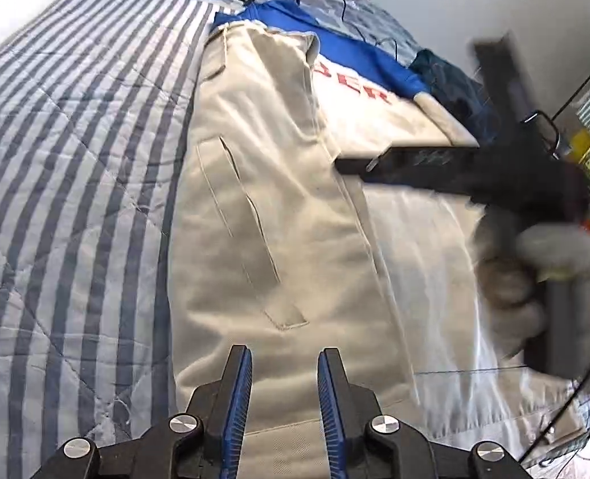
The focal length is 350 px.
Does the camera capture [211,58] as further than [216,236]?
Yes

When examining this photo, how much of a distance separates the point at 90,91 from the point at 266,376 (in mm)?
299

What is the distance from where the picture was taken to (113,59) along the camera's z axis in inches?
12.42

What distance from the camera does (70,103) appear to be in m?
0.253

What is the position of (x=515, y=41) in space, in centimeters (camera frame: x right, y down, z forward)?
(133.0, -122.8, 154.1)

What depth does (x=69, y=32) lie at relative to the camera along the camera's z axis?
1.073 feet

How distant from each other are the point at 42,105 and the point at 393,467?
13.82 inches

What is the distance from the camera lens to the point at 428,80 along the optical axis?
0.622 meters

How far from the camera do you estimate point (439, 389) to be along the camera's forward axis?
0.231 metres

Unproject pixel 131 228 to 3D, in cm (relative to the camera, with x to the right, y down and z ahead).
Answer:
(-10.9, -0.9, 21.5)

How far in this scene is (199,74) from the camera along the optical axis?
34.1 cm

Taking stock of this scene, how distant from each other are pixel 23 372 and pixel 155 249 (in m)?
0.116

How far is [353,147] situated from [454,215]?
0.459ft

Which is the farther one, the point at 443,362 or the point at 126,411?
the point at 443,362

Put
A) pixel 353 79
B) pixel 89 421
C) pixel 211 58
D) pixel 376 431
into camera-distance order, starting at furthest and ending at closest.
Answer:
pixel 353 79, pixel 211 58, pixel 89 421, pixel 376 431

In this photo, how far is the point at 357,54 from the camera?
0.581m

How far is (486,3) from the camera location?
1.380 m

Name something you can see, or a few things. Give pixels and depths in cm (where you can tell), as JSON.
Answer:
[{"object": "cream jacket", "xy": [282, 205]}, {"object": "blue-and-white striped quilt", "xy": [15, 205], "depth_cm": 18.5}]
